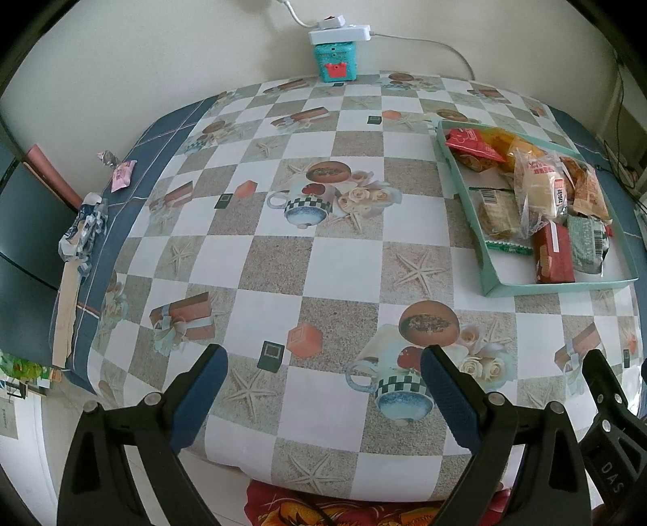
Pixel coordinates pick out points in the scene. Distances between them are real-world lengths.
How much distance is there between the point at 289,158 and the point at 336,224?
0.13m

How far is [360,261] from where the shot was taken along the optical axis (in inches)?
8.72

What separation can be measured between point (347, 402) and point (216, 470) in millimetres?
144

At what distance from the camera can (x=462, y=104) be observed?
0.31m

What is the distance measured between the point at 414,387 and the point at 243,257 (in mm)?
199

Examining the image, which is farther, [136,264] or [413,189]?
[136,264]

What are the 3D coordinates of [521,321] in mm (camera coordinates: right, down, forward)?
(182, 40, 170)

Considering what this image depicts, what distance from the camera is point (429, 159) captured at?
0.855 feet

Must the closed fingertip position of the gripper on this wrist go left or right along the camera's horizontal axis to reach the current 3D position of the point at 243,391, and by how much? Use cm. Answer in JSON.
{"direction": "left", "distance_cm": 6.7}

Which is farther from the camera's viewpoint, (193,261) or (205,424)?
(193,261)

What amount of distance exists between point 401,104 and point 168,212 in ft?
1.33

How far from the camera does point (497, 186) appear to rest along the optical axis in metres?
0.23

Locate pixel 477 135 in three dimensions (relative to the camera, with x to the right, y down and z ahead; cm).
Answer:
(17.5, -16.1, 20.6)

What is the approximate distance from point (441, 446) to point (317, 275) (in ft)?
0.60

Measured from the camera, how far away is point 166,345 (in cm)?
22.0

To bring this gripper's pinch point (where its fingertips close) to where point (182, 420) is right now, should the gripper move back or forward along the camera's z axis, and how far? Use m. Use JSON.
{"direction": "back", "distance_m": 0.069}

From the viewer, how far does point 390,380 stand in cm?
17.5

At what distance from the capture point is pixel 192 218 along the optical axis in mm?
286

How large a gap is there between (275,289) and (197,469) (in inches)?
7.90

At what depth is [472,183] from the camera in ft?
0.77

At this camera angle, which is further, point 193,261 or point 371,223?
point 193,261

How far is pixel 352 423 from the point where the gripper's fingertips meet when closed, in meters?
0.09

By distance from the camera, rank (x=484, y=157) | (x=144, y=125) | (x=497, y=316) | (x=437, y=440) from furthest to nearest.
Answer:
(x=144, y=125) > (x=484, y=157) > (x=497, y=316) > (x=437, y=440)

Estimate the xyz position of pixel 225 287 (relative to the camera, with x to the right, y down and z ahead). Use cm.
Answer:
(-9.7, 0.9, 23.5)

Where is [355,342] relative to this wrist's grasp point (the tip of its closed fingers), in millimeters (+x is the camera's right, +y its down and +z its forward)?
(26, 16, 63)

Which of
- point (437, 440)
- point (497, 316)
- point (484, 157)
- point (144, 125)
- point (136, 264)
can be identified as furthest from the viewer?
point (144, 125)

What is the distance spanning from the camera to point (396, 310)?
198mm
